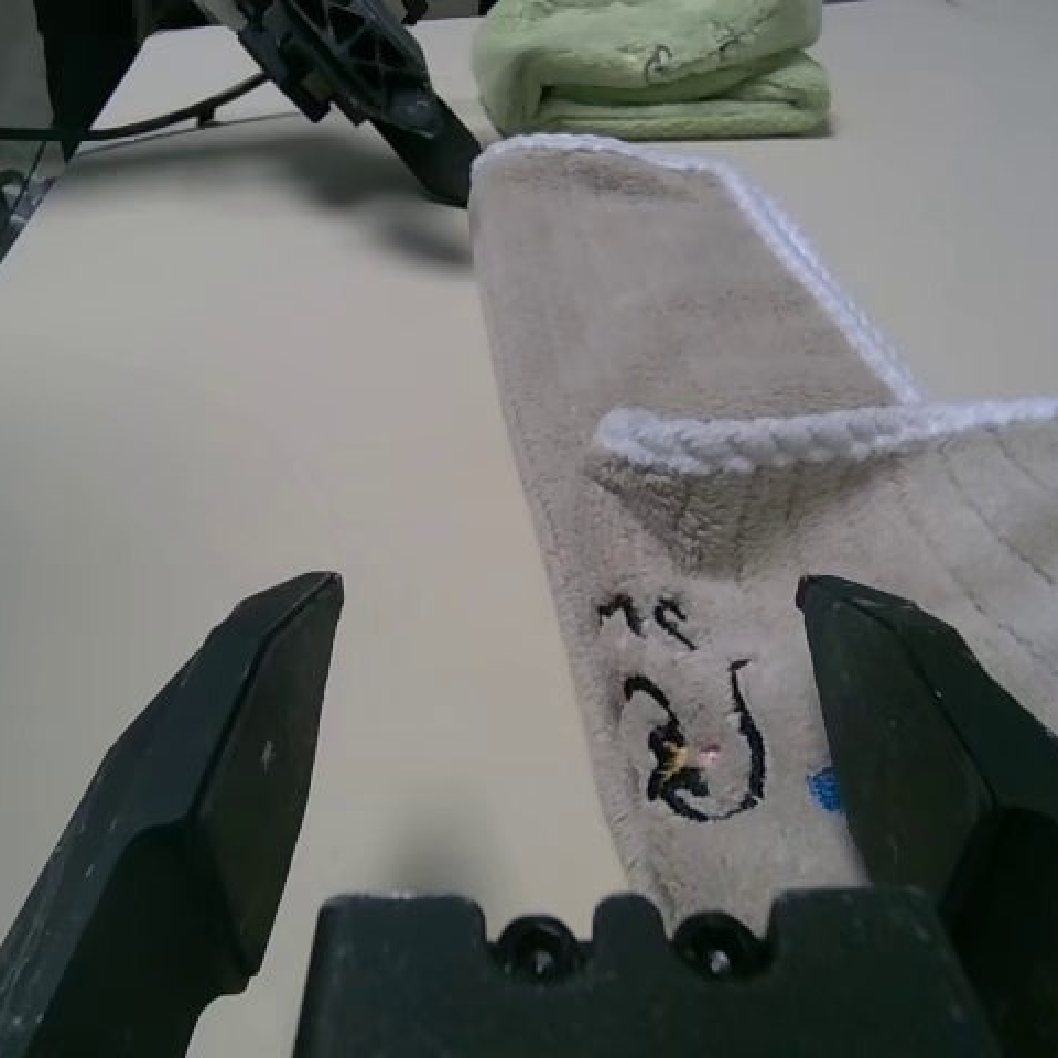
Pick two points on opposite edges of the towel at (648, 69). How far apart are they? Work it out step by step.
Actual size ≈ 17.9 cm
Edge pixels: (474, 69), (823, 69)
Apparent size = 823 − 474 = 349 px
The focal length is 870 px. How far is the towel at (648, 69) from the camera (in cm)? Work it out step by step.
Depth = focal length × actual size / apparent size = 870 × 17.9 / 349 = 44.6 cm
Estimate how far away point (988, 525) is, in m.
0.17
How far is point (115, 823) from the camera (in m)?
0.07
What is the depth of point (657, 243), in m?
0.32
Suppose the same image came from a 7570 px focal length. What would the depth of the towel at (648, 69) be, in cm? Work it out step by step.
Depth = focal length × actual size / apparent size = 7570 × 17.9 / 349 = 388.3 cm
